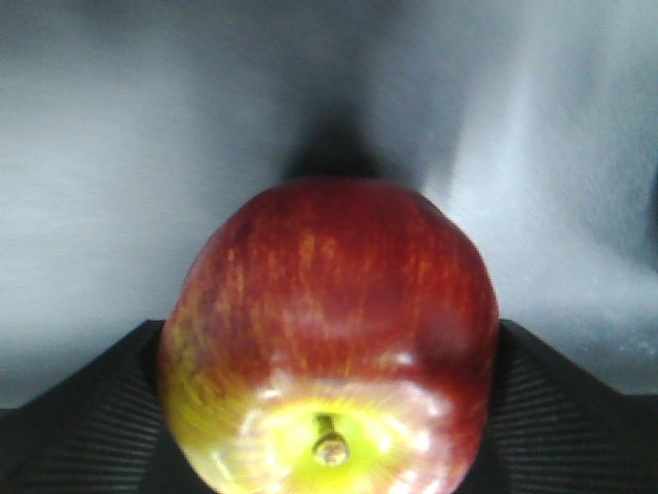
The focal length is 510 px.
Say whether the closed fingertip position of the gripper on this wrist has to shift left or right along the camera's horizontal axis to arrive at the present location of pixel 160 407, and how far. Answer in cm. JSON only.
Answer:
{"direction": "left", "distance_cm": 3.5}

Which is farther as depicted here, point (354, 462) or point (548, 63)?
point (548, 63)

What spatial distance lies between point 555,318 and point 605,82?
0.280 ft

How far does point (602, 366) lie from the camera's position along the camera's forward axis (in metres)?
0.198

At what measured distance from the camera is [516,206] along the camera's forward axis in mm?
165

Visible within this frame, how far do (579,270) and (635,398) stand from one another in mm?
69

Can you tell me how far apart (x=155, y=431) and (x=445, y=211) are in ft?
0.350

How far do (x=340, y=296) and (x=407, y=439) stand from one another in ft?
0.098

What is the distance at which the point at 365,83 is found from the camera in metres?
0.148

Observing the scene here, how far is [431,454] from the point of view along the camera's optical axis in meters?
0.097

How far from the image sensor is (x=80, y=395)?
0.084 m

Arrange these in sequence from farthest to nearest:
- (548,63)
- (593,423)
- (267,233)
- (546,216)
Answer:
1. (546,216)
2. (548,63)
3. (267,233)
4. (593,423)

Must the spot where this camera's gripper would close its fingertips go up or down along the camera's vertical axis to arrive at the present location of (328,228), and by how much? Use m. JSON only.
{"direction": "up", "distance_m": 0.031}

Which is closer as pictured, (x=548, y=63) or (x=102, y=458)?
(x=102, y=458)

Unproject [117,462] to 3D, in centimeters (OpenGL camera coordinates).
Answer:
(-3.8, -4.2, -9.5)

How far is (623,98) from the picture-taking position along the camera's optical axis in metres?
0.146

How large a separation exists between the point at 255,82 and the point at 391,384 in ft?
0.322

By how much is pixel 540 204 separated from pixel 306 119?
7.9 cm

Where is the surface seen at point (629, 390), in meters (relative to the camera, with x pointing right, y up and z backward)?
(0.120, -0.062, -0.204)

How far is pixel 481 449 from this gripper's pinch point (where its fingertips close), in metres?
0.114

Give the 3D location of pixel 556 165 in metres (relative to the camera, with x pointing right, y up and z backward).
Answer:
(0.070, 0.021, -0.158)

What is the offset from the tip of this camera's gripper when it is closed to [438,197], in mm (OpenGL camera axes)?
(36, 42, -45)

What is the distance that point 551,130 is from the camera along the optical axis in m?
0.152

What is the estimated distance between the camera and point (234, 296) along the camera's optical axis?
9.4 cm

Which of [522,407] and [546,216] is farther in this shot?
[546,216]

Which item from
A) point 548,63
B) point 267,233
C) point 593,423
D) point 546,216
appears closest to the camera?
point 593,423

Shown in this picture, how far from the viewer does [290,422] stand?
0.093 m
